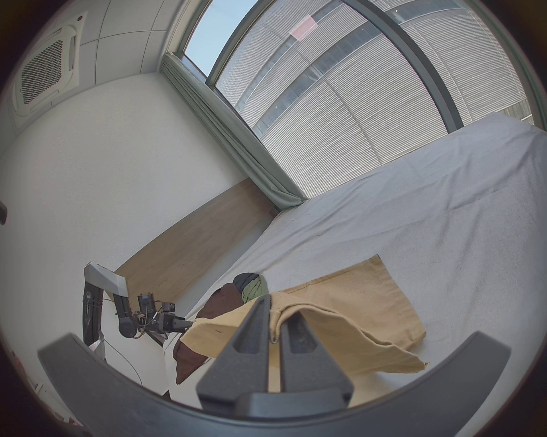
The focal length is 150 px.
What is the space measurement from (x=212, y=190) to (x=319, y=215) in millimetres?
896

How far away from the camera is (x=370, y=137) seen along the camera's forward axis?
2.663 feet

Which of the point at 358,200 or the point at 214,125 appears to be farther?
the point at 214,125

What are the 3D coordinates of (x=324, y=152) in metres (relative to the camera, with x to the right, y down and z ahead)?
(0.399, -0.522, 1.063)

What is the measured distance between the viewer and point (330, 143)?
3.277 feet

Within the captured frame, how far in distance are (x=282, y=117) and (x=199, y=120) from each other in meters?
0.885

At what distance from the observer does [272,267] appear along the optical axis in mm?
651

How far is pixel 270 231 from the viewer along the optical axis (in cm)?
113.7

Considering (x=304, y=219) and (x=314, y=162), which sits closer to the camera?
(x=304, y=219)

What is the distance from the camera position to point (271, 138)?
48.42 inches

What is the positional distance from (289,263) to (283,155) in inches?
39.78

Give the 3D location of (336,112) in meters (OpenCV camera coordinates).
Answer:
(0.442, -0.746, 0.844)

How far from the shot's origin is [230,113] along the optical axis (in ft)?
3.650

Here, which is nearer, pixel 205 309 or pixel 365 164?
pixel 205 309

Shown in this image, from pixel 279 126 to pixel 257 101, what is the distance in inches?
12.55

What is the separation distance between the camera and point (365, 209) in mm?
551

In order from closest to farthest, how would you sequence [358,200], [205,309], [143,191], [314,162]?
[205,309] → [358,200] → [143,191] → [314,162]

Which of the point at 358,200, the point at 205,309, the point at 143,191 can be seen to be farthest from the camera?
the point at 143,191

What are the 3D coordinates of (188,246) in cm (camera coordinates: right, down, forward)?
(-58.2, 18.7, 92.4)

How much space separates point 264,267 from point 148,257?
0.756 m

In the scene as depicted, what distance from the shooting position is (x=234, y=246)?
1.132m

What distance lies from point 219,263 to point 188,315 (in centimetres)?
42.4

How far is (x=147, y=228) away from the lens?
81.6 centimetres
